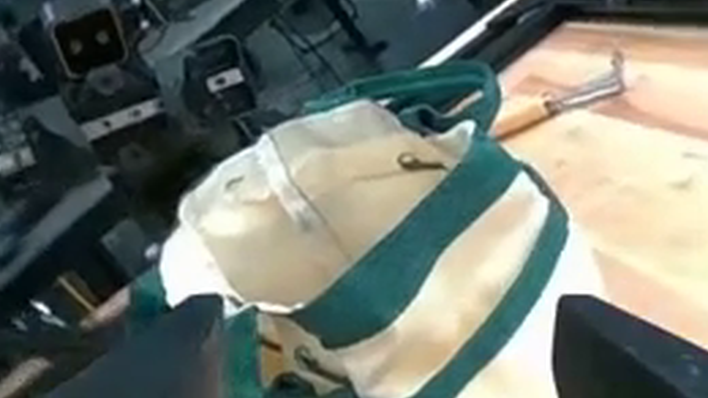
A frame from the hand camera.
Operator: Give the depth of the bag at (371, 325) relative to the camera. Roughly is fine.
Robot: That's 27 cm.
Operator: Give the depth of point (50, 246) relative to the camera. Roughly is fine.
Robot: That's 110 cm.
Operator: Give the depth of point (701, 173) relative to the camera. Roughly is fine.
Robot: That's 46 cm.
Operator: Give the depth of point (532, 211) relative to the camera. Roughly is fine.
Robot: That's 29 cm.
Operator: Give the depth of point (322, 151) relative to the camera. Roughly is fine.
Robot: That's 41 cm.
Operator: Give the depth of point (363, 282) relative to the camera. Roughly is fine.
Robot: That's 26 cm.
